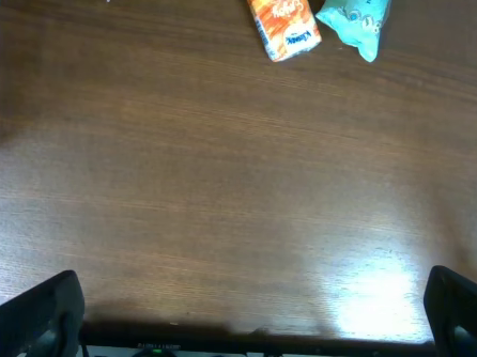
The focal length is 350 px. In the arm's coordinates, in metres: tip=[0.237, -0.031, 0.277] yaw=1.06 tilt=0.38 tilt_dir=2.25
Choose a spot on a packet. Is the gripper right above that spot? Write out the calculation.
Packet: at (354, 13)
Going straight down, the gripper lands at: (216, 169)
Offset right in the picture ≈ 0.132 m
Offset up in the picture ≈ 0.157 m
Picture right, in the arm's axes = (cos(yaw), sin(yaw)) = (cos(1.06), sin(1.06)) = (0.489, 0.872)
Picture up, in the arm's axes = (-sin(yaw), cos(yaw)) = (-0.872, 0.489)
Move = offset right · picture right + offset up · picture up = 0.132 · (0.489, 0.872) + 0.157 · (-0.872, 0.489) = (-0.072, 0.192) m
Target = tip + move = (0.237, -0.031) + (-0.072, 0.192) = (0.165, 0.161) m
Distance to move = √((-0.072)² + 0.192²) = 0.205 m
Lined up (within 0.02 m)? 0.205 ≥ 0.02, so no
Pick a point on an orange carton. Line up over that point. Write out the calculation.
Orange carton: at (278, 2)
Going straight down, the gripper lands at: (216, 169)
Offset right in the picture ≈ 0.061 m
Offset up in the picture ≈ 0.168 m
Picture right, in the arm's axes = (cos(yaw), sin(yaw)) = (cos(1.06), sin(1.06)) = (0.489, 0.872)
Picture up, in the arm's axes = (-sin(yaw), cos(yaw)) = (-0.872, 0.489)
Move = offset right · picture right + offset up · picture up = 0.061 · (0.489, 0.872) + 0.168 · (-0.872, 0.489) = (-0.117, 0.135) m
Target = tip + move = (0.237, -0.031) + (-0.117, 0.135) = (0.120, 0.104) m
Distance to move = √((-0.117)² + 0.135²) = 0.179 m
Lined up already (within 0.02 m)? 0.179 ≥ 0.02, so no
